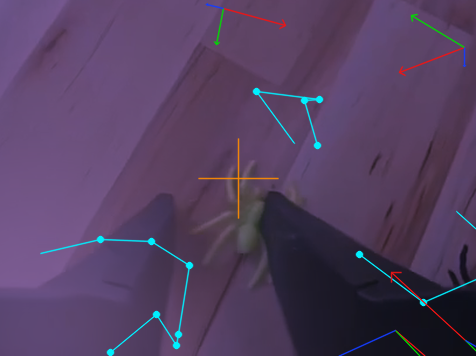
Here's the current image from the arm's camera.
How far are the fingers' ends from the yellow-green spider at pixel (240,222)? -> Approx. 2.1 centimeters.
